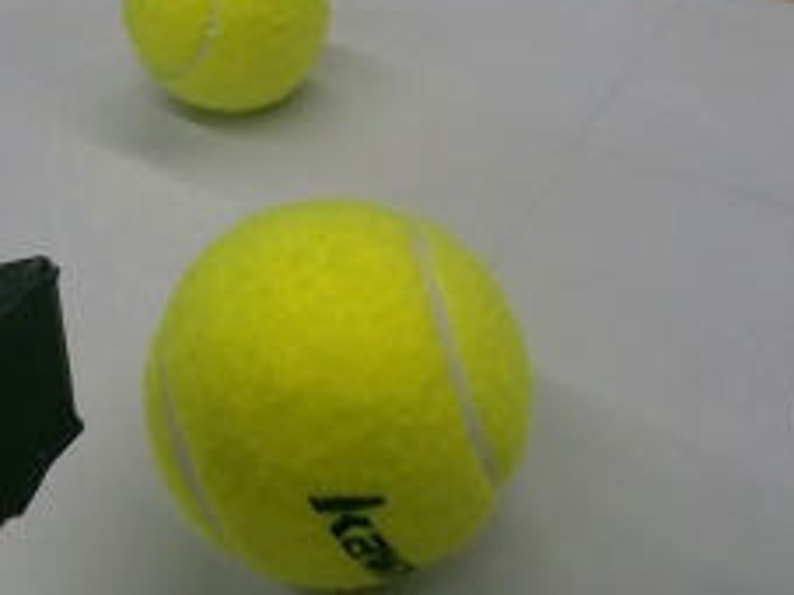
Input: Along the viewing direction, how far away is the tennis ball near (337, 376) in mm? No need to be exact.
Output: Approximately 104 mm.
Input: Set the gripper width for the tennis ball near (337, 376): how wide is it in mm? No need to be exact.
Output: Approximately 60 mm.
